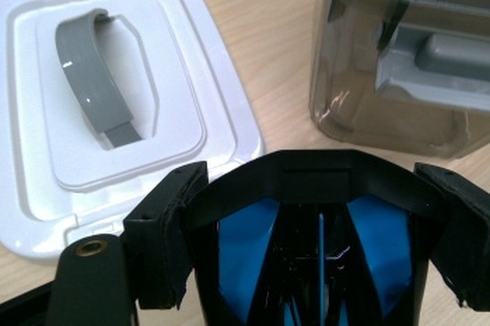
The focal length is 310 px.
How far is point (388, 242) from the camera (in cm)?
7.9
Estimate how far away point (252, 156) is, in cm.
21.0
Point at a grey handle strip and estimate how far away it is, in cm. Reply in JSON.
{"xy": [100, 97], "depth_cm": 18.7}
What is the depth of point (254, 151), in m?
0.212
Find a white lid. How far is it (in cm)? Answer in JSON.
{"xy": [69, 182], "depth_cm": 19.4}
